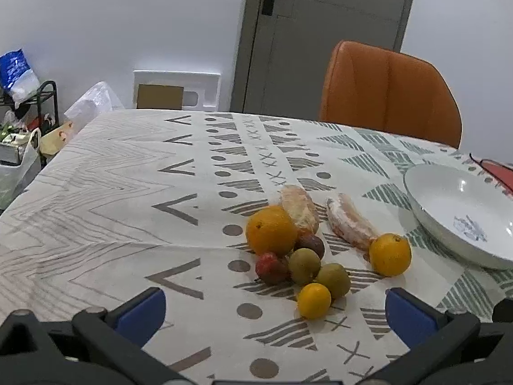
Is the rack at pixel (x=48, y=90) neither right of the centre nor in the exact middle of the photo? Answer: yes
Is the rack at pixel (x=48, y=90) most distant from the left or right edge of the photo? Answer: right
